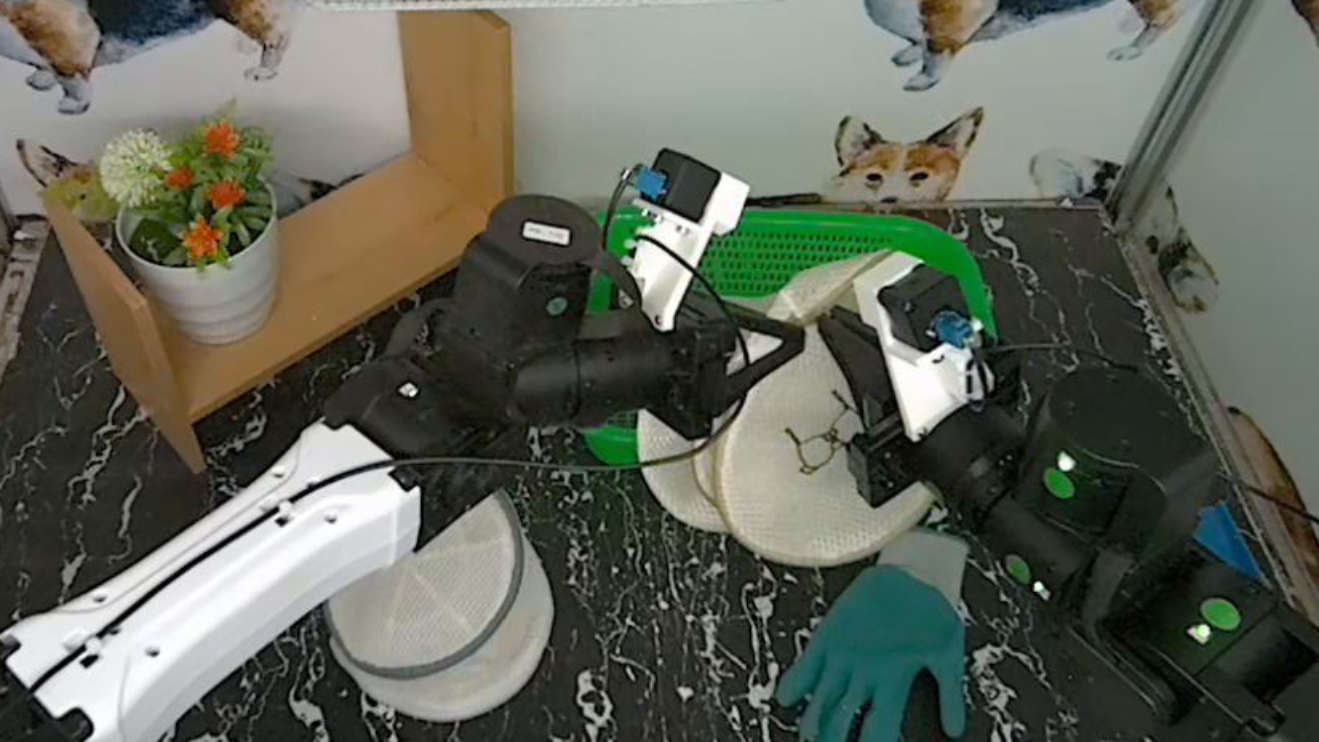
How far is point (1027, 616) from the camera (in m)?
0.957
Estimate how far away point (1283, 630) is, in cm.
52.3
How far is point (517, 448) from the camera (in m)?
0.594
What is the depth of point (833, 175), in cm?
126.1
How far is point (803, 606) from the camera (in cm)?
96.2
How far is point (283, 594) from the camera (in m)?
0.507
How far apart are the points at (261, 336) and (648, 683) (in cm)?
43.8
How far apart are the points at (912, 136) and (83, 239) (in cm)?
81.1
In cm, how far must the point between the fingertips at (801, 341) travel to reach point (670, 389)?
10.4
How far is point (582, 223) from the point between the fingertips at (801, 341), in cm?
18.6
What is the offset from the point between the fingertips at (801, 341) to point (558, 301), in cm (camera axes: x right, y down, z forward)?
-14.7, -2.2, -12.7
